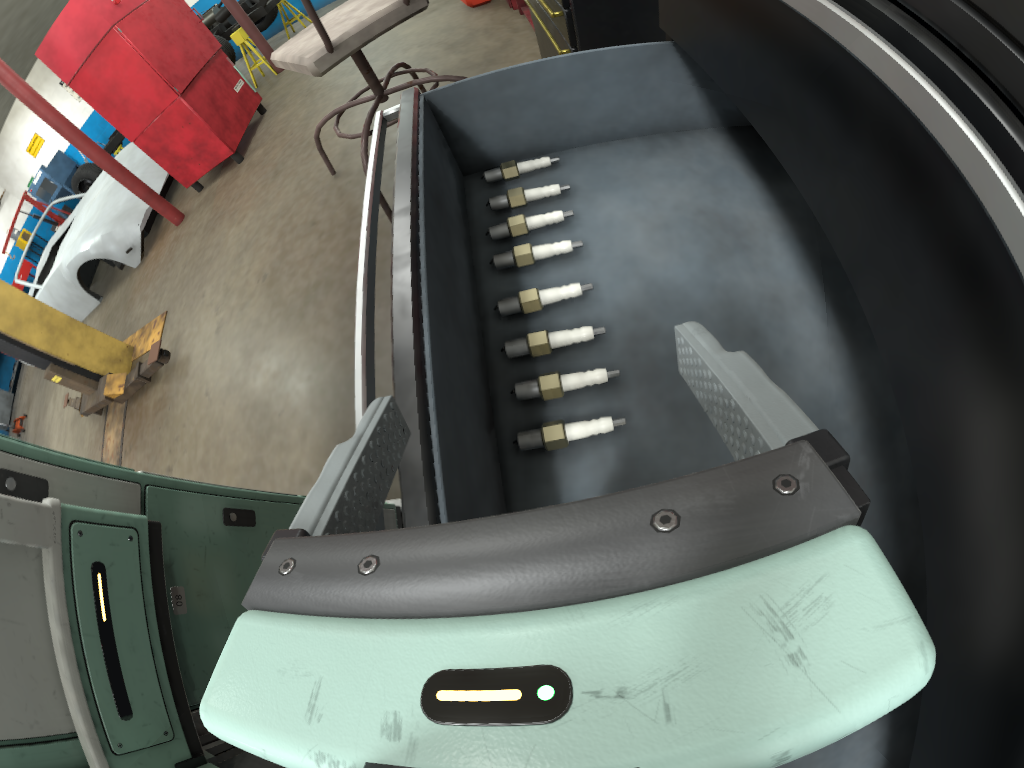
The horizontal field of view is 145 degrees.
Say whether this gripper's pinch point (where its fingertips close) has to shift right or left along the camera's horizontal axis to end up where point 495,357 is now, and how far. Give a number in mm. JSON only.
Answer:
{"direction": "left", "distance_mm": 22}

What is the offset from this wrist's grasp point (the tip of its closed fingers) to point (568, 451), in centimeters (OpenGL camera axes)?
(3.4, -5.1, -14.3)

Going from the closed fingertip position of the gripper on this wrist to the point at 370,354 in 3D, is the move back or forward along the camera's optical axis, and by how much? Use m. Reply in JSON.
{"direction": "forward", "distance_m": 0.076}

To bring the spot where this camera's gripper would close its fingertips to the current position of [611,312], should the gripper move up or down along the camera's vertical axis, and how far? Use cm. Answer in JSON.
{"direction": "up", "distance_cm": 5.8}

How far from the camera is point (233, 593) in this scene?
378 mm

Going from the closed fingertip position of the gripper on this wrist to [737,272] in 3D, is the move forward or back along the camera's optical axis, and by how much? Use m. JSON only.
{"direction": "forward", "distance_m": 0.151}

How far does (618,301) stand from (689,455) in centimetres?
13.6

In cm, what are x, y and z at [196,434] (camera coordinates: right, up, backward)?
(-136.0, -21.8, -136.3)

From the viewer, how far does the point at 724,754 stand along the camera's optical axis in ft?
0.080

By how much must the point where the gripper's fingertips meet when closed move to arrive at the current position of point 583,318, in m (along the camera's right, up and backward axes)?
(0.050, 0.053, -0.171)

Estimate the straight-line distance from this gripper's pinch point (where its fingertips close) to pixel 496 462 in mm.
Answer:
156

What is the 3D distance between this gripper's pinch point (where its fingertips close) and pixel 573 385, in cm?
14.8

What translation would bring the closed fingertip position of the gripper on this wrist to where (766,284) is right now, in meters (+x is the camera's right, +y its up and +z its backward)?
(0.211, 0.085, -0.141)

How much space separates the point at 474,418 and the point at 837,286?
33.9cm

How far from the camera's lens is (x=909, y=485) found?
0.213 metres

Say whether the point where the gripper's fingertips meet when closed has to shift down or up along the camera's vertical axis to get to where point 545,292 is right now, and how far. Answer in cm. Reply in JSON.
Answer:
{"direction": "up", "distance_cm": 7.4}

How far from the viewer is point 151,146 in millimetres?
1550

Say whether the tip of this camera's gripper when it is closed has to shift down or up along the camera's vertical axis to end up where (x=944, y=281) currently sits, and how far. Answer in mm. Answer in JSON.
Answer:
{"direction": "up", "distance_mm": 39}

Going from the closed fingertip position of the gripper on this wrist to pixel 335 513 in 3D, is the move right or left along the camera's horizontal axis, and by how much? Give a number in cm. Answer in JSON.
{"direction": "left", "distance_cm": 5.8}

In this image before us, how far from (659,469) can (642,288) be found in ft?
0.487
